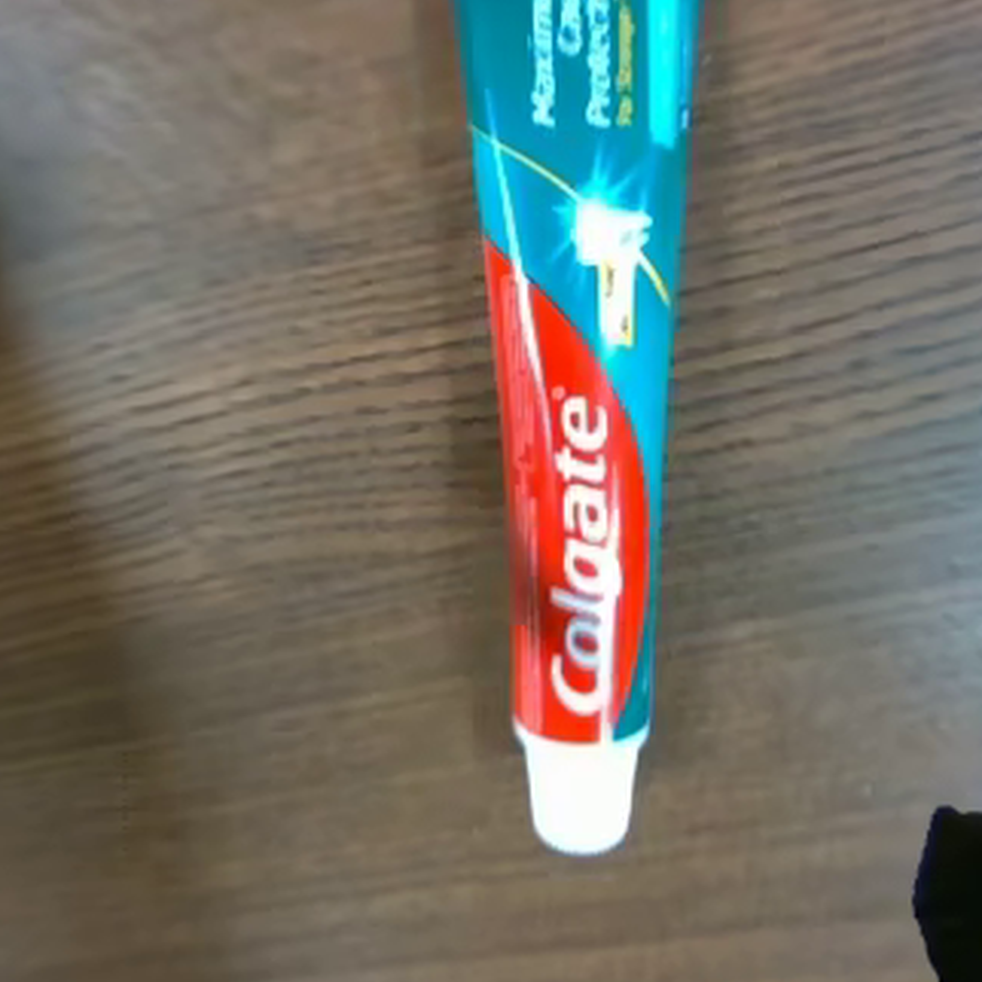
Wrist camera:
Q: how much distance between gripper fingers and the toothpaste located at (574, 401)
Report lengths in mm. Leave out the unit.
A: 59
